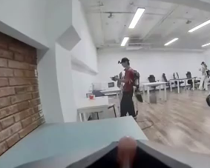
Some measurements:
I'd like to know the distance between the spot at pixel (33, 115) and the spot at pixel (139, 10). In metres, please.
About 2.978 metres apart.
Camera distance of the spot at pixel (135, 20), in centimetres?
That's 291.1 centimetres.
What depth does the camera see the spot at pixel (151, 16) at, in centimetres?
Roughly 303.2 centimetres.
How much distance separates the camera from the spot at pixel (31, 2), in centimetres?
I'd estimate 61.1 centimetres.
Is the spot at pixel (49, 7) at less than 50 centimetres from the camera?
no
